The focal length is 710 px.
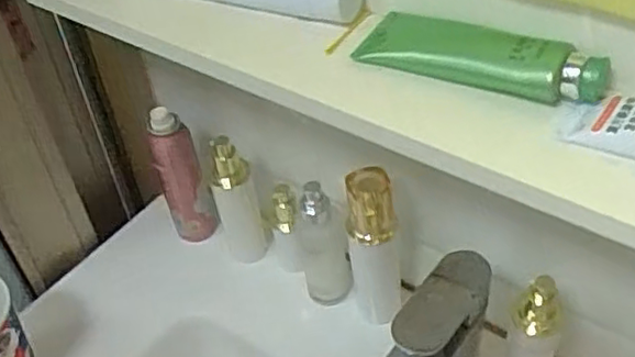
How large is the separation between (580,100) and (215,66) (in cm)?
23.4

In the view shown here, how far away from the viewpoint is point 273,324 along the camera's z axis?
2.327 feet

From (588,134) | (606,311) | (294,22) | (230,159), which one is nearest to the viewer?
(588,134)

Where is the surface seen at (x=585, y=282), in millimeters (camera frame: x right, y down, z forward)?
(223, 87, 577)

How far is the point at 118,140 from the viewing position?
0.799 m

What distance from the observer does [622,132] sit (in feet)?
1.259

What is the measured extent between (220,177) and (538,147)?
0.359m

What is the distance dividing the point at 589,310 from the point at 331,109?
313 mm

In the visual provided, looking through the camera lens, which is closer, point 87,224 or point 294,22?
point 294,22

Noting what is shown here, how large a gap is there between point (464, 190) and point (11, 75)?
1.360 feet

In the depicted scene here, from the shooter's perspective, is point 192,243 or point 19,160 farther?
point 192,243

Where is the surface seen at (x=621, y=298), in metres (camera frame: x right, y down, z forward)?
(0.245, 0.097, 0.558)

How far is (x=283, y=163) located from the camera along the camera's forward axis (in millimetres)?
737

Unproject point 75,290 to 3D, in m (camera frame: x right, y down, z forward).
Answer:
(-0.252, 0.117, 0.752)

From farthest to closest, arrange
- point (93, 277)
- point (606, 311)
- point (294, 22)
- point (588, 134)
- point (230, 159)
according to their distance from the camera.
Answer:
point (93, 277), point (230, 159), point (606, 311), point (294, 22), point (588, 134)

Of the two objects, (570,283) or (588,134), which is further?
(570,283)

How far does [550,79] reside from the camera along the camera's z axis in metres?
0.409

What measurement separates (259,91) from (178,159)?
0.274m

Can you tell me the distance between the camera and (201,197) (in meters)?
0.755

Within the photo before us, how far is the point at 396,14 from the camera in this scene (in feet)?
1.610

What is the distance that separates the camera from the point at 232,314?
72.2 cm

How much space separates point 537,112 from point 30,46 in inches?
18.51

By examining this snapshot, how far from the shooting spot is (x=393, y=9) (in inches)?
19.44
